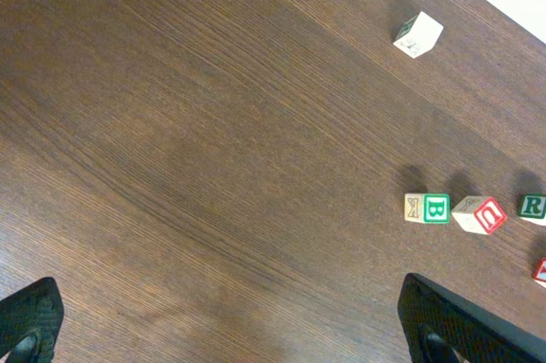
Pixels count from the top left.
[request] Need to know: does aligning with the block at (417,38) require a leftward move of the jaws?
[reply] no
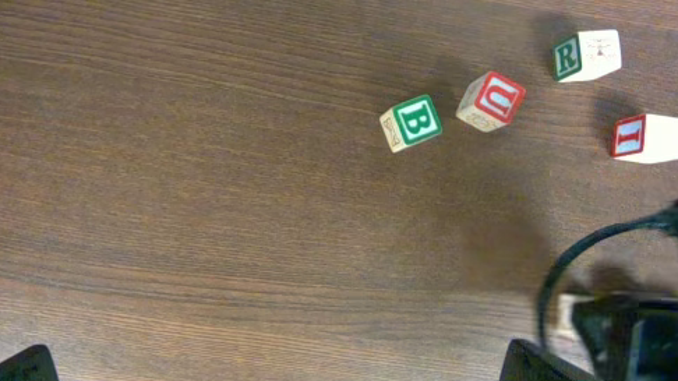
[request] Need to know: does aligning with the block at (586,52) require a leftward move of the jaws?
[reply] no
